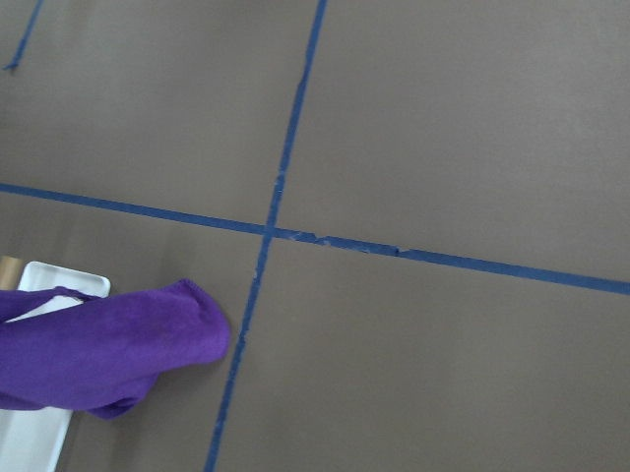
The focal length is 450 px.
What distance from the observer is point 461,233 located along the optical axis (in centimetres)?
41.1

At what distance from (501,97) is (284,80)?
0.22 metres

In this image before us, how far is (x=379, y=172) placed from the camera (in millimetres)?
443

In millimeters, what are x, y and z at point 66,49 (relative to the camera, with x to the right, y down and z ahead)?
(-319, -237, 580)

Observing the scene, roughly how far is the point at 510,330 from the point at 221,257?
27.6 cm

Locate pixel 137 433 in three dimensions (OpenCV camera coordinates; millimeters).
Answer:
(-173, 192, 439)

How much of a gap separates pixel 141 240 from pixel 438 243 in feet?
1.01

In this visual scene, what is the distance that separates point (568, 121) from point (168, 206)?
401mm

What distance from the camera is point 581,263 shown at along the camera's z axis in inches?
15.05

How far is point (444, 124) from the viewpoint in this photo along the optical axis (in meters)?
0.44

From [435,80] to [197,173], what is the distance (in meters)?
0.26

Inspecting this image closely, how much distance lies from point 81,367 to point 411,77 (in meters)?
0.40

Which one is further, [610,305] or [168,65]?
[168,65]

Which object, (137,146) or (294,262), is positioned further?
(137,146)

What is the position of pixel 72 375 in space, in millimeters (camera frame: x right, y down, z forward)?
(-186, 107, 346)

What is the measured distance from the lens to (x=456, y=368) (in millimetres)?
386

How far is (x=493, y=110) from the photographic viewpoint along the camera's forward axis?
1.413 feet

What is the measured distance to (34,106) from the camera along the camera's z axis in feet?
1.87

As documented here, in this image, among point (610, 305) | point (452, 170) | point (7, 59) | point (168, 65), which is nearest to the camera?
point (610, 305)

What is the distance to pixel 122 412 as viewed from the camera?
431 millimetres

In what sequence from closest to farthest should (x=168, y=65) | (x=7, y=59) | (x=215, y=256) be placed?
(x=215, y=256)
(x=168, y=65)
(x=7, y=59)

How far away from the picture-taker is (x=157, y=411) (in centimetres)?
43.9

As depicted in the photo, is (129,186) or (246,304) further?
(129,186)
